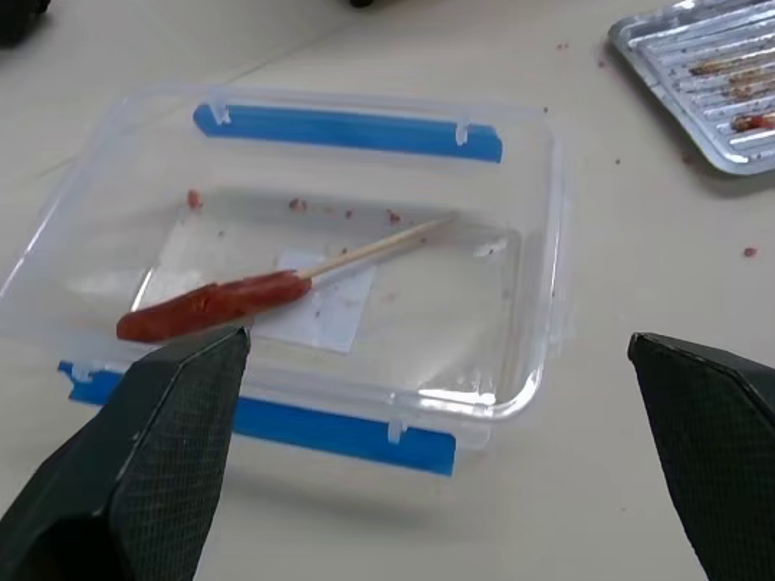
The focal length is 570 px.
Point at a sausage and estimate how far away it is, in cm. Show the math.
Position in the image: (217, 304)
Opposite edges: (117, 331), (304, 279)
Apparent size = sqrt((304 - 117)^2 + (331 - 279)^2) = 194 px
Real size ≈ 9.1 cm
Depth = focal length * real size / apparent size = 570 * 9.1 / 194 = 26.7 cm
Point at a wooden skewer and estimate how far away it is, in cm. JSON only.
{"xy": [411, 233], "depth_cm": 29.1}
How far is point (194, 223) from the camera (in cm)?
31.5
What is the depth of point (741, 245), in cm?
26.4
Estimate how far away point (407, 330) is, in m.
0.263
